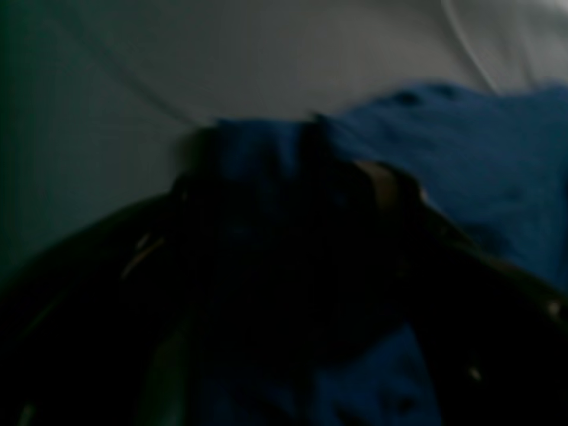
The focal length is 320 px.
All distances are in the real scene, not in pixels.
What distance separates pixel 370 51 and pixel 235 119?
91 mm

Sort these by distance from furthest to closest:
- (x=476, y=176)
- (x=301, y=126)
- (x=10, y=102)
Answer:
(x=476, y=176) → (x=301, y=126) → (x=10, y=102)

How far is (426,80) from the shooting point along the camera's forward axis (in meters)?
0.189

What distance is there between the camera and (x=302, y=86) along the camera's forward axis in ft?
0.470

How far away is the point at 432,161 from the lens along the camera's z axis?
172mm

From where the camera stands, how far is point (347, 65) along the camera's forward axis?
0.517ft

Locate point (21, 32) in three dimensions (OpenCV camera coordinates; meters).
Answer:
(-0.074, -0.051, 0.093)

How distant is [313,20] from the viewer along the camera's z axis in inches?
5.84

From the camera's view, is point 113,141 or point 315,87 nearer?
point 113,141

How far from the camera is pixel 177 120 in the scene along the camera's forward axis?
11.5cm

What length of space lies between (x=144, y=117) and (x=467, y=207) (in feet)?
0.578

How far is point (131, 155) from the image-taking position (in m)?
0.106

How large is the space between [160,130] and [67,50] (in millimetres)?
33

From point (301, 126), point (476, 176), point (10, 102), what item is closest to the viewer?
point (10, 102)

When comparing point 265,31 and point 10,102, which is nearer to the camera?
point 10,102

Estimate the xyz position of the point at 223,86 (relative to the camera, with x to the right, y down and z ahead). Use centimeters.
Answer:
(-2.3, -4.8, 12.4)

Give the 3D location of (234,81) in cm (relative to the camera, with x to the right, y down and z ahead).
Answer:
(-1.9, -5.1, 12.6)

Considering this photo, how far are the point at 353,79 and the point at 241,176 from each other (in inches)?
3.41

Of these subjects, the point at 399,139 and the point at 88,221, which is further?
the point at 399,139

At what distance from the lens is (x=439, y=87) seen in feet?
0.621

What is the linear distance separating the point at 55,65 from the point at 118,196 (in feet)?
0.137

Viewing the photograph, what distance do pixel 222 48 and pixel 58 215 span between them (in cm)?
8.2

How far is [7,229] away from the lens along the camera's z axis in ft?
0.294
